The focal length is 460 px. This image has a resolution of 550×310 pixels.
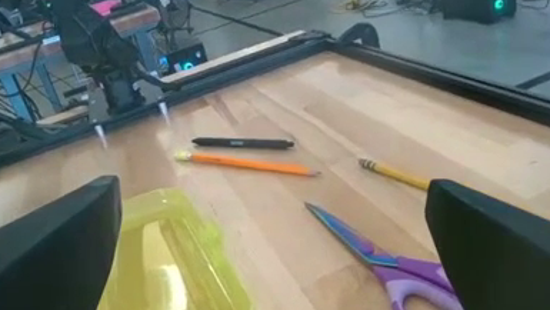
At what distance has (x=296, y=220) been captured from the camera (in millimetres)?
415

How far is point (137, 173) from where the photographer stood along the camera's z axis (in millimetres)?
562

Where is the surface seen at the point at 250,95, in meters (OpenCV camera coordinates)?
(-0.039, -0.094, 0.723)

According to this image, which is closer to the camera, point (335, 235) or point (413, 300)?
point (413, 300)

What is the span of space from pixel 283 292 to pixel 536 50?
280.7 cm

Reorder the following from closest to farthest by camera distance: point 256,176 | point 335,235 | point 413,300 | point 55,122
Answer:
point 413,300 < point 335,235 < point 256,176 < point 55,122

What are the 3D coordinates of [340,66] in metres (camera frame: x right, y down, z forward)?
(0.103, -0.142, 0.745)

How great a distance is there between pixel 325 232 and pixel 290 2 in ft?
13.538

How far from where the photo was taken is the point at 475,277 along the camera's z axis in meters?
0.094

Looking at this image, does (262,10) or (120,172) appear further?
(262,10)

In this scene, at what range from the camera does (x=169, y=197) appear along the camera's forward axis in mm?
476

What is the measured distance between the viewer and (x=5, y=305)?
0.199 feet

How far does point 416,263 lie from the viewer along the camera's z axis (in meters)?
0.330

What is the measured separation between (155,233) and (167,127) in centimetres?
26.7

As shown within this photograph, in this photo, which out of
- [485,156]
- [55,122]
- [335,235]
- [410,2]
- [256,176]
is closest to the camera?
[335,235]

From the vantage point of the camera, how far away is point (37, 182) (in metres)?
0.607

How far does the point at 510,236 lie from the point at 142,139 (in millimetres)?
621

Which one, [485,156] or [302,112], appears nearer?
[485,156]

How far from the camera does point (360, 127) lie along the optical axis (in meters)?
0.544

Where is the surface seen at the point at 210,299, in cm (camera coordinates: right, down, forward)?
(-4.8, 10.7, 34.9)

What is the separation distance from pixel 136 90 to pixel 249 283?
47.1cm

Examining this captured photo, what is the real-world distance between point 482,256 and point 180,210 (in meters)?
0.393

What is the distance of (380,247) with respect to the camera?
0.363 meters
